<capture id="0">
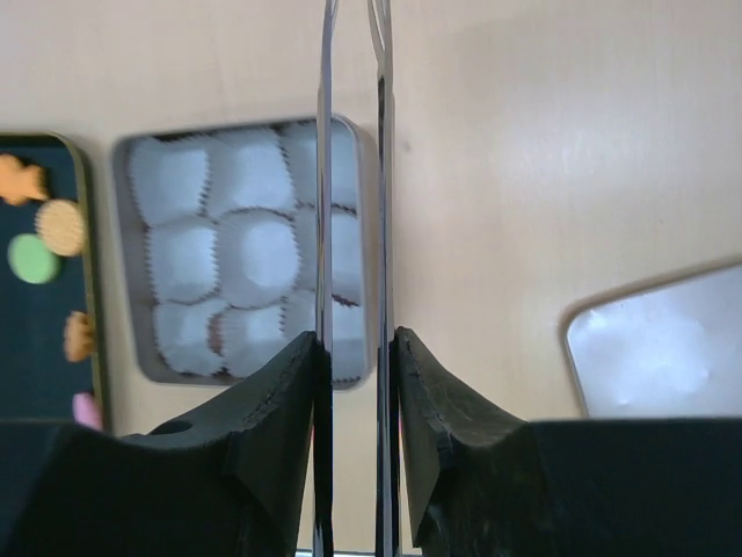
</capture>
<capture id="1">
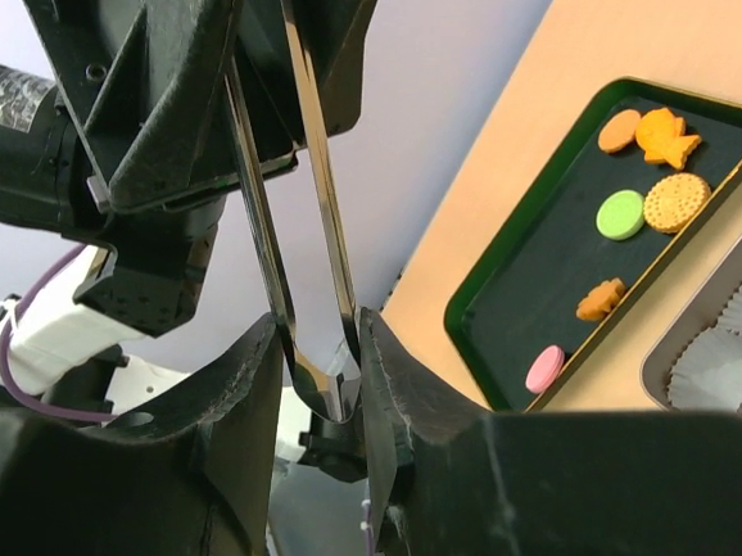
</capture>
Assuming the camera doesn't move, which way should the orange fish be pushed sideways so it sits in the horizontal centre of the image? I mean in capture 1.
Left.

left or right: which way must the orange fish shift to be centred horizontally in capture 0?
Right.

